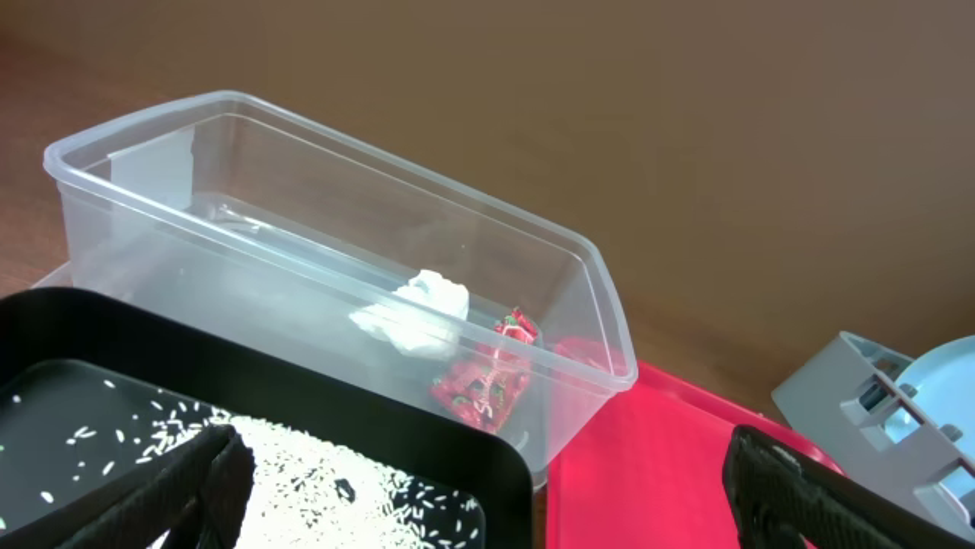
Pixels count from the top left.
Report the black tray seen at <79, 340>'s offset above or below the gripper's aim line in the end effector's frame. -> 7.0 centimeters down
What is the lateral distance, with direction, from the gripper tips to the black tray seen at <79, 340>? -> 21.2 centimeters left
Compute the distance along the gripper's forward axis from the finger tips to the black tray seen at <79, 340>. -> 14.2 centimeters
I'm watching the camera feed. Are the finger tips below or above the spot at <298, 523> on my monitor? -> above
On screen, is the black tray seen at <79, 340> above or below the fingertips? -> above
